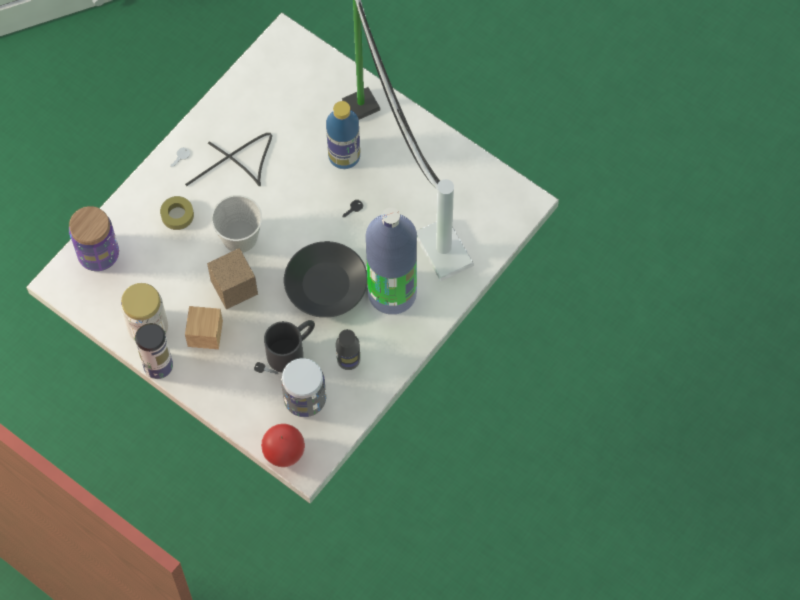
closest to lens, the bottle seen at 391,262 or the spot at 205,563 ... the bottle seen at 391,262
the jar seen at 142,308 distance from lens ... 3.69 m
the spot at 453,249 distance from lens ... 3.85 m
the block seen at 203,327 range from camera ... 3.74 m
